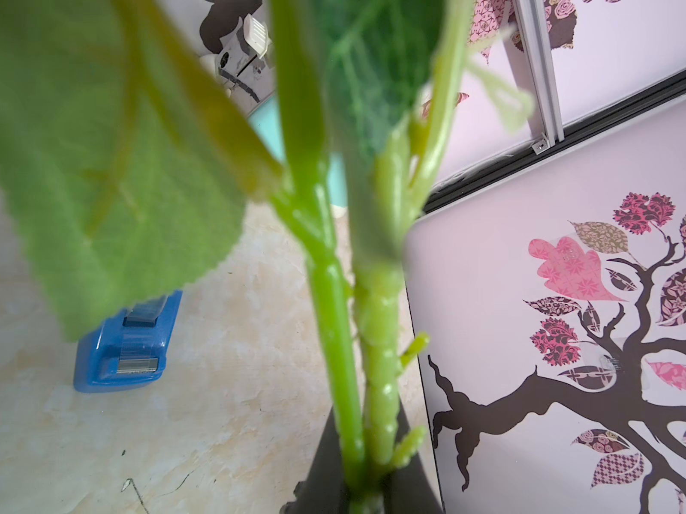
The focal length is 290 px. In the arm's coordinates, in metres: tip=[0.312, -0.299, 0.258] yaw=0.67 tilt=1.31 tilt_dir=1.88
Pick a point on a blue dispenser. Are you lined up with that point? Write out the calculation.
Blue dispenser: at (121, 354)
Where the gripper would land if lowered vertically: (93, 451)
Error right in the image ≈ -0.020 m (measured parallel to the ground, though from here the point appears right of the landing spot)
Error up in the image ≈ 0.054 m
Image right, in the arm's axes = (cos(yaw), sin(yaw)) = (cos(0.67), sin(0.67)) = (0.784, 0.621)
Image up, in the arm's axes = (-sin(yaw), cos(yaw)) = (-0.621, 0.784)
Move = error right * image right + error up * image up = -0.020 * (0.784, 0.621) + 0.054 * (-0.621, 0.784) = (-0.049, 0.030) m
New position = tip + move = (0.312, -0.299) + (-0.049, 0.030) = (0.263, -0.269) m
Length of the move = sqrt((-0.049)^2 + 0.030^2) = 0.057 m
Lined up (within 0.02 m)? 0.057 >= 0.02, so no
